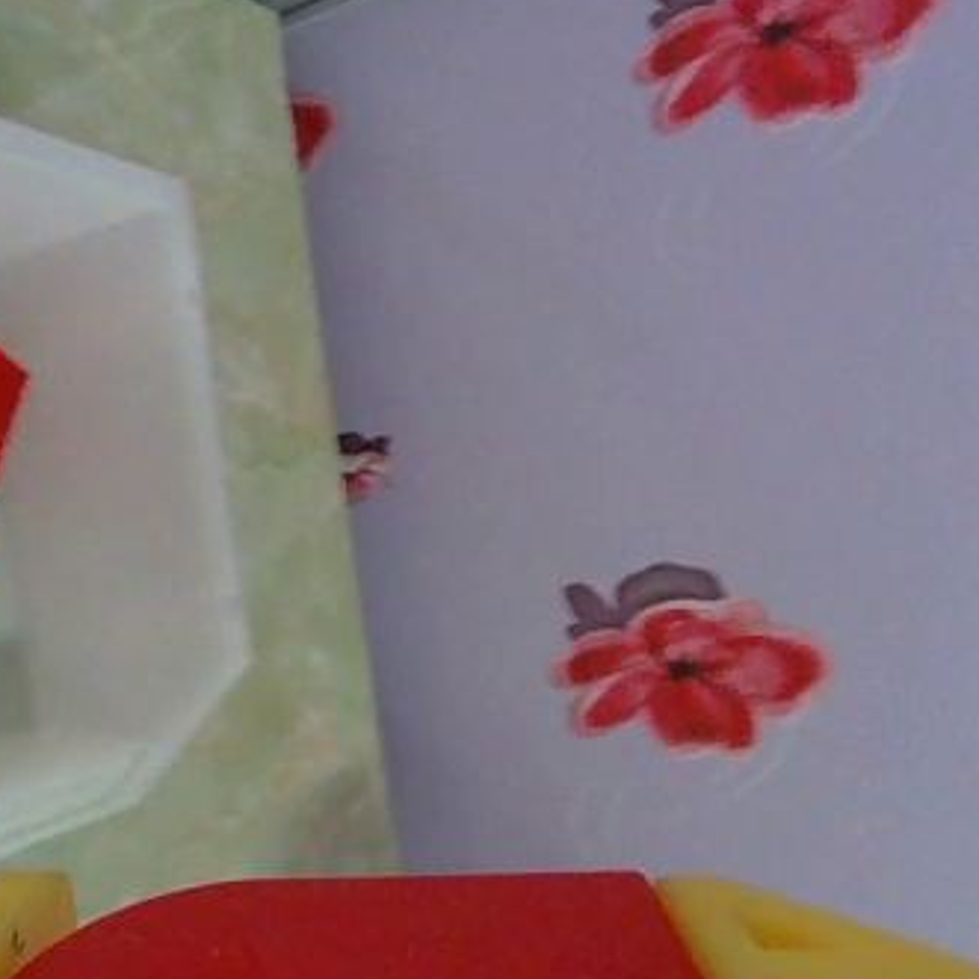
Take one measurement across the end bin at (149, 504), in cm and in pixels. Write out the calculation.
True size: about 18.3 cm
Edge pixels: (35, 839), (37, 135)
Size in pixels = sqrt((37 - 35)^2 + (839 - 135)^2) = 704 px
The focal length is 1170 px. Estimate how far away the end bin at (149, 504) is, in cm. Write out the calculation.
Depth = focal length * true size / size in pixels = 1170 * 18.3 / 704 = 30.4 cm
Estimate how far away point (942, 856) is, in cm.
47.2
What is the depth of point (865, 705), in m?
0.483
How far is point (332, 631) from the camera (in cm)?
52.3
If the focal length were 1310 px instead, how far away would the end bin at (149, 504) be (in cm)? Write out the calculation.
Depth = focal length * true size / size in pixels = 1310 * 18.3 / 704 = 34.1 cm
